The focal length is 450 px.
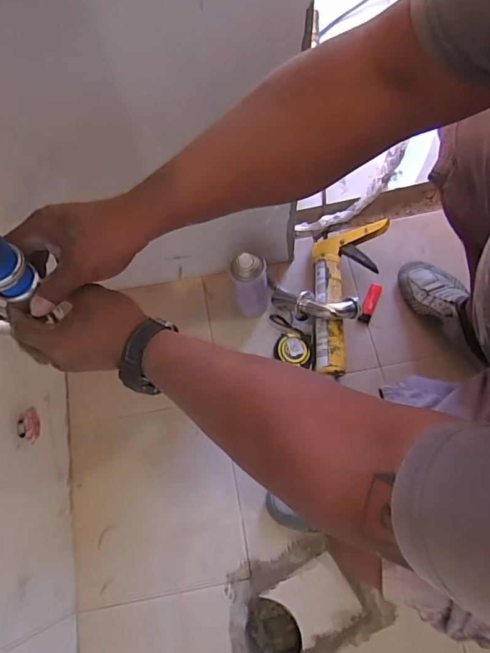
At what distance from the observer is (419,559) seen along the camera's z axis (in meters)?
0.23

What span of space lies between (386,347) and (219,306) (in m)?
0.34

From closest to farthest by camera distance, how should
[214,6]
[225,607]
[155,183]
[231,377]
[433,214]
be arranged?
[231,377], [155,183], [214,6], [225,607], [433,214]

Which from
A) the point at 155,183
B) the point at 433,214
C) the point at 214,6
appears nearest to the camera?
the point at 155,183

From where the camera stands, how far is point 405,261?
95.6cm

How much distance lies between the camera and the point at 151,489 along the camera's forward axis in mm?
804

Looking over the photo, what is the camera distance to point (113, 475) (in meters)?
0.81

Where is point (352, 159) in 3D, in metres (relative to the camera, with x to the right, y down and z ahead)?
(0.091, -0.141, 0.376)

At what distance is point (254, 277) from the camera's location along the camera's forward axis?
0.74 metres

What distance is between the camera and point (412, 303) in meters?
0.85

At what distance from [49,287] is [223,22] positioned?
32.1cm

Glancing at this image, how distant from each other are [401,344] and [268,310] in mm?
268

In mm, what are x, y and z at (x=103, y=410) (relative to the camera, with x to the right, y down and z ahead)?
(-262, 155, 824)

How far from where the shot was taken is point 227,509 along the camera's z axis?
788mm

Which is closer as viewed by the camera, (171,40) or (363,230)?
(171,40)

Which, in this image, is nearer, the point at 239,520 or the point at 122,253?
the point at 122,253

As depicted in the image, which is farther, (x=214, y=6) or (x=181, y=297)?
(x=181, y=297)

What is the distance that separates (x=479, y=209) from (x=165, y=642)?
2.707ft

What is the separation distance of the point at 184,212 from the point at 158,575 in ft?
2.08

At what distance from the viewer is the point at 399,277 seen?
90.5 cm

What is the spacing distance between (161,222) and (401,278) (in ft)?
2.10

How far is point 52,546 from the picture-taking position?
69.4 centimetres

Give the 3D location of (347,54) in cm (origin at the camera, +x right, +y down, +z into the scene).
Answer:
(7.7, -20.3, 33.4)
